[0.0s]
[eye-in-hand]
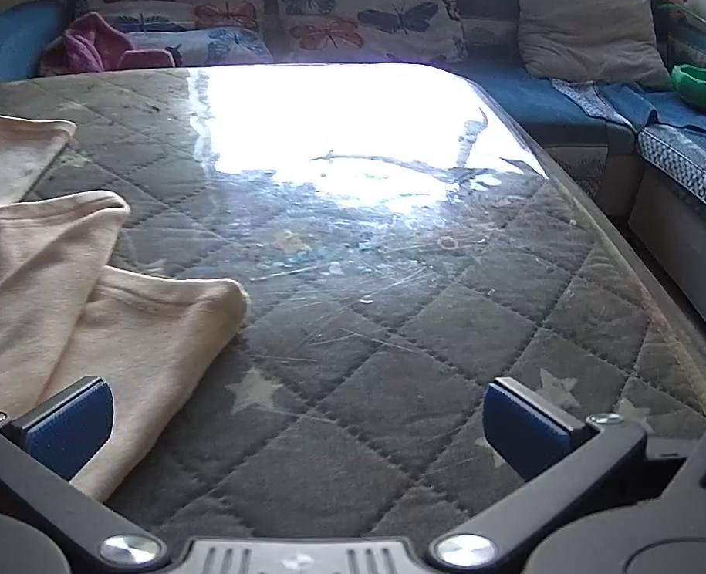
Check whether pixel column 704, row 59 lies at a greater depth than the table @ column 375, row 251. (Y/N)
Y.
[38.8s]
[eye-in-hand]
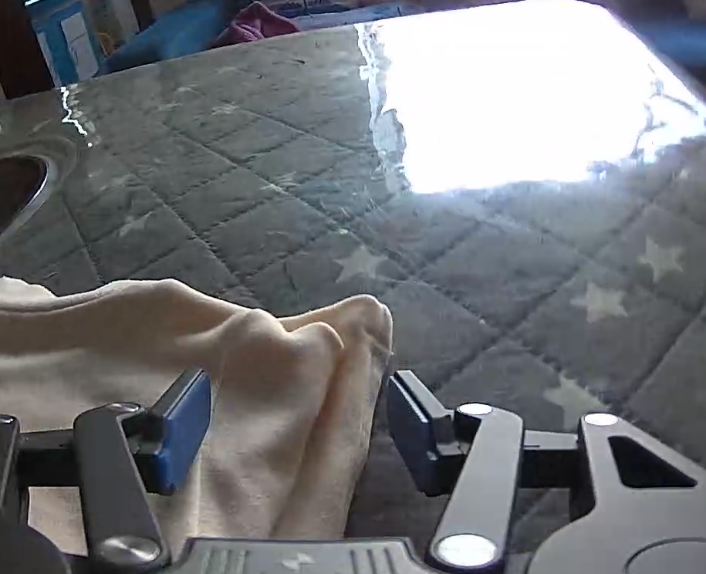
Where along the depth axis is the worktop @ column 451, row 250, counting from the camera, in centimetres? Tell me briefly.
Looks like 25.5 cm.
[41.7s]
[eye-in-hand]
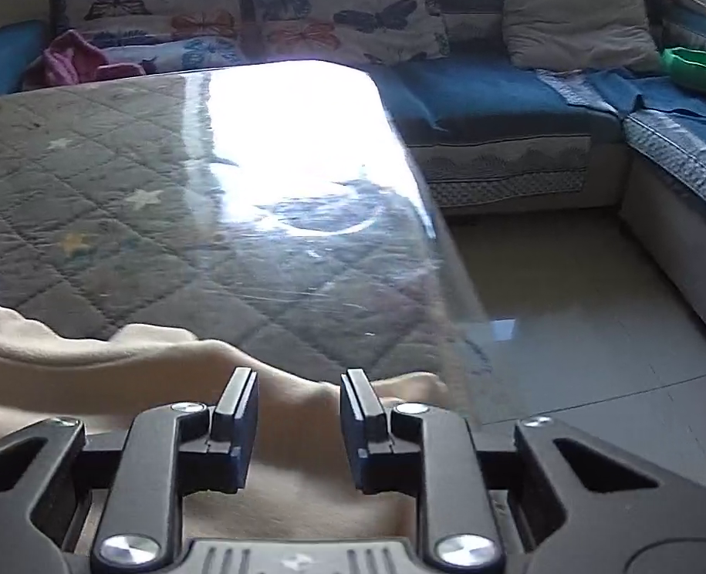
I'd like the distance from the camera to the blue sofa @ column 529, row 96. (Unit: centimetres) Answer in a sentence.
The camera is 148.9 cm from the blue sofa @ column 529, row 96.
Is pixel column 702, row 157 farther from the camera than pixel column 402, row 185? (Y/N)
Y.
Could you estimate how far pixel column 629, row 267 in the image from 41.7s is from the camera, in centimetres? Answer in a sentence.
I'd say 144.2 cm.
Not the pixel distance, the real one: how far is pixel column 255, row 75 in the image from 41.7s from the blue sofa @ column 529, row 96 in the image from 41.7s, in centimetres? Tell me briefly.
Straight line: 114.6 cm.
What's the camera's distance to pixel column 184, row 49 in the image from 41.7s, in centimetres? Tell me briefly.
Somewhere near 154.1 cm.
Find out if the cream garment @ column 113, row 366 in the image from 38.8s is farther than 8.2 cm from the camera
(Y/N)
Y.
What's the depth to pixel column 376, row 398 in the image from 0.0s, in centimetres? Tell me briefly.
23.8 cm, roughly.
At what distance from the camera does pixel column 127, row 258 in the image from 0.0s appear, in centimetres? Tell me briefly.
Depth: 29.5 cm.
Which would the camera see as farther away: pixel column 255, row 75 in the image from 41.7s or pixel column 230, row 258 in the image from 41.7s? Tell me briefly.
pixel column 255, row 75 in the image from 41.7s
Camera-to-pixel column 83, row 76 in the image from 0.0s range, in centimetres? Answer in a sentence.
I'd estimate 53.8 cm.
